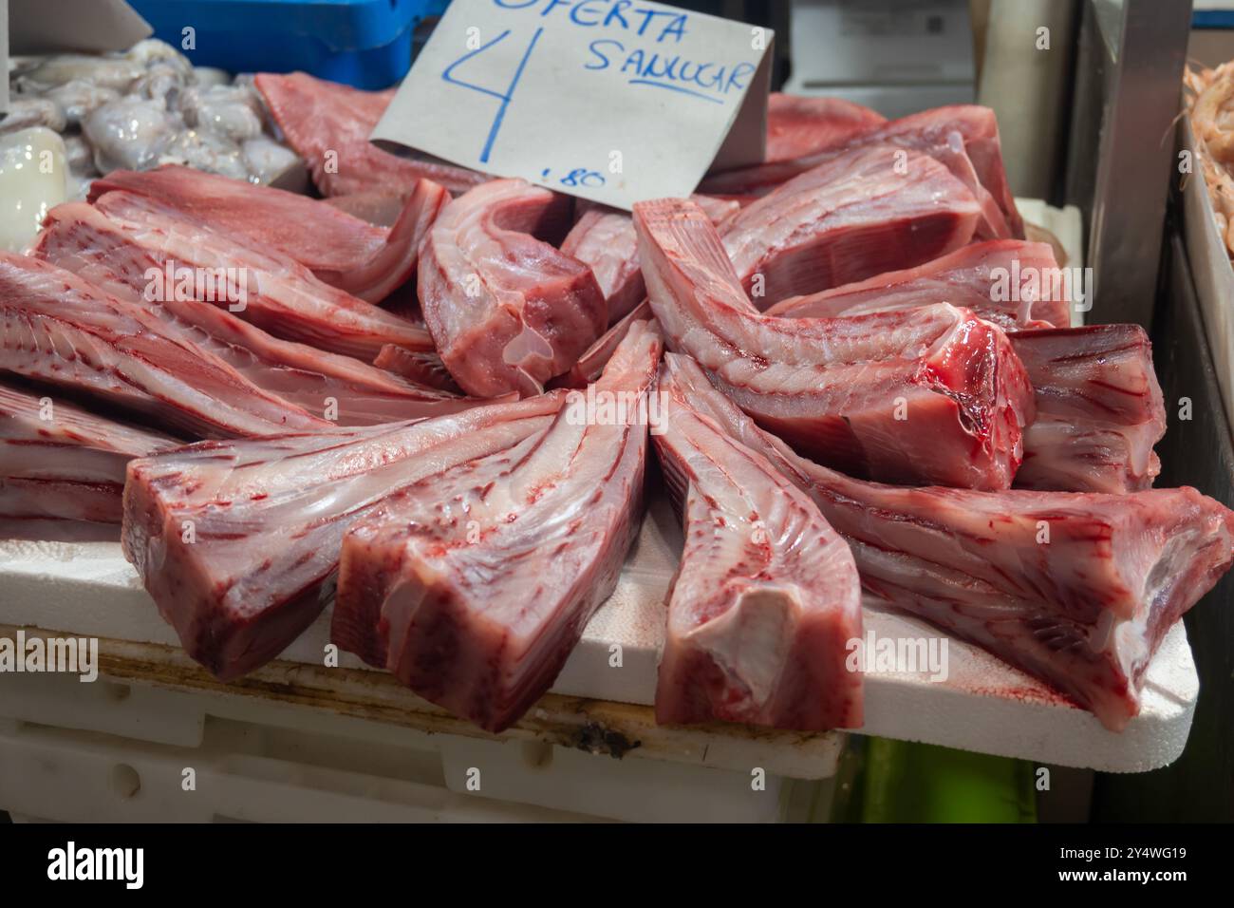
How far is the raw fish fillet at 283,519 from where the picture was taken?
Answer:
28.7 inches.
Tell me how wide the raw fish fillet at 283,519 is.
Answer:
3.0 inches.
